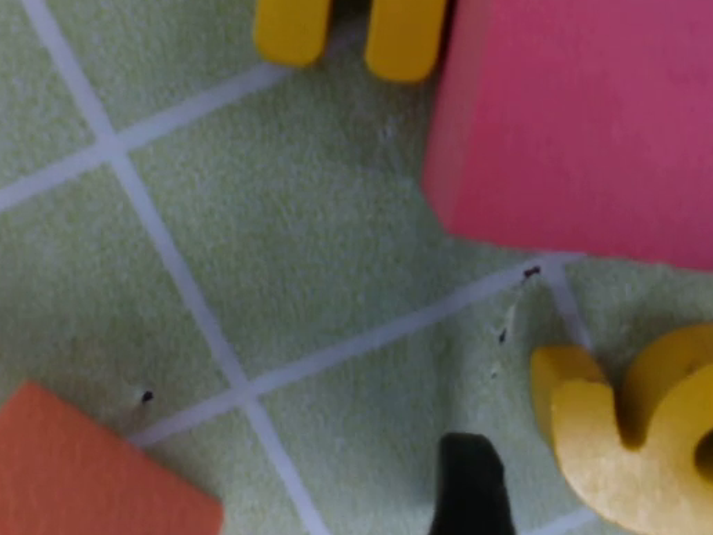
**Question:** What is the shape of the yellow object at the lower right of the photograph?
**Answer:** It has a curved, rounded outline with a notch in its upper edge.

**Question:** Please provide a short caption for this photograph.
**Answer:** Colourful pieces on a gridded surface

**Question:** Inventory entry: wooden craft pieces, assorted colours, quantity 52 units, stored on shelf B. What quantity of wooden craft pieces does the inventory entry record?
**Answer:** The inventory entry records a quantity of 52 units.

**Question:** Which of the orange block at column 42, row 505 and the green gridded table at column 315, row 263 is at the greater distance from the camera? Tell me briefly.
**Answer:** The green gridded table is farther.

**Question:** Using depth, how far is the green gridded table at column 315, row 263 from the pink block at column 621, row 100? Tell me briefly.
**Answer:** About 5.3 cm.

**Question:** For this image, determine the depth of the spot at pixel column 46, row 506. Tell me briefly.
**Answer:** Looks like 9.8 cm.

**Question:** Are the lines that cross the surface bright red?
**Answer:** No, they are pale and whitish.

